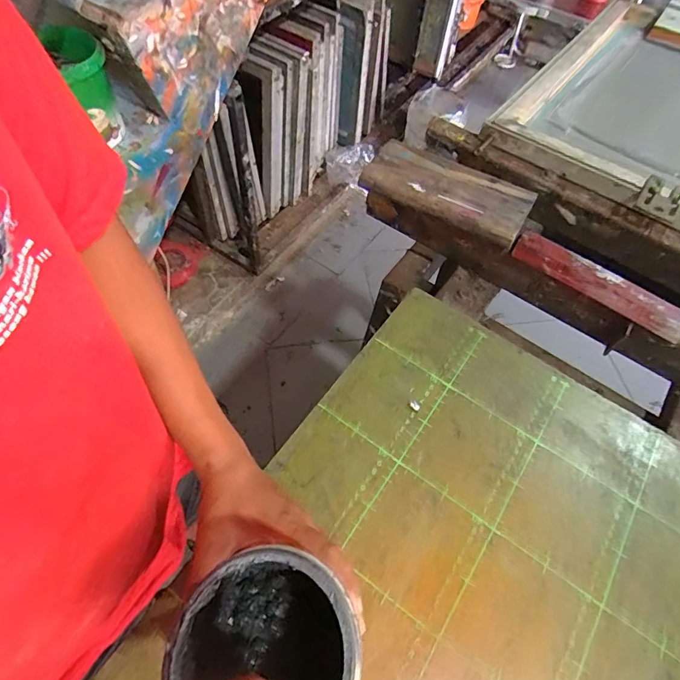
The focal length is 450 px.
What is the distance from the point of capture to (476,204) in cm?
52.5

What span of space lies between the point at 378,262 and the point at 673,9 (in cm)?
104.1

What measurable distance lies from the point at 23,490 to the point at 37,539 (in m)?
0.034

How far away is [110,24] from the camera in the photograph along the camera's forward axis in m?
0.745

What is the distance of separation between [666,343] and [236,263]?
1350 mm

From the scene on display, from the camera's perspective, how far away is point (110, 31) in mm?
758

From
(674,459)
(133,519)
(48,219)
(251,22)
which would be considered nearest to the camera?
(48,219)

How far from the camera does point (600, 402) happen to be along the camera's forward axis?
0.477m

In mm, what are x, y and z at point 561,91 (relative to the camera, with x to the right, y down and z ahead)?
(345, -386, 697)

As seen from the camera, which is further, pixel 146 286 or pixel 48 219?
pixel 146 286

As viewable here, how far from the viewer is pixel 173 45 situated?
2.730ft

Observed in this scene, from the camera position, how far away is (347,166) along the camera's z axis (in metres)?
1.749

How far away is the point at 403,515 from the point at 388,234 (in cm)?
143.4

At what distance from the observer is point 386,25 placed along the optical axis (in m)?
1.586

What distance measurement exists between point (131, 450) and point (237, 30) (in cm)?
96.6

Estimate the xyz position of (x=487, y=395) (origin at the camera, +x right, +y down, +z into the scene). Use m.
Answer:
(0.155, 0.058, 0.471)

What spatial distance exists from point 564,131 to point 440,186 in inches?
10.91

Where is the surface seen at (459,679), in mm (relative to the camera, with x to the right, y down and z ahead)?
(92, 261, 347)

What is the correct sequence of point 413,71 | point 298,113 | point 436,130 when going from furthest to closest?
1. point 413,71
2. point 298,113
3. point 436,130

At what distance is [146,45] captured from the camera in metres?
0.796

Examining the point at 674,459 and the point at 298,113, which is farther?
the point at 298,113

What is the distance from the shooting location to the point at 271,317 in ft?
5.253

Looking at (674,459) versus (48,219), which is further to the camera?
(674,459)
